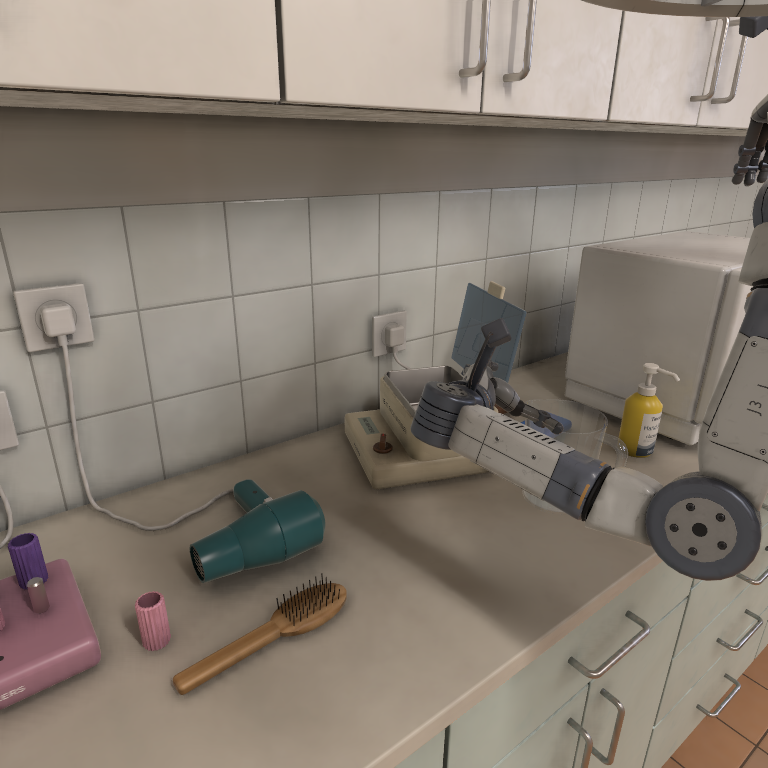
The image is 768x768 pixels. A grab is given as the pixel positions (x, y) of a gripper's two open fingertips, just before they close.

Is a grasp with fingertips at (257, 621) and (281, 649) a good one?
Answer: Yes

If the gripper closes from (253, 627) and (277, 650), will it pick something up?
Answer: Yes

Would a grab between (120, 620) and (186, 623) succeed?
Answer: Yes

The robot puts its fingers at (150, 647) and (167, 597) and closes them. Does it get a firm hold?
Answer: Yes

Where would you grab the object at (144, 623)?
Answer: [[128, 630], [177, 614]]

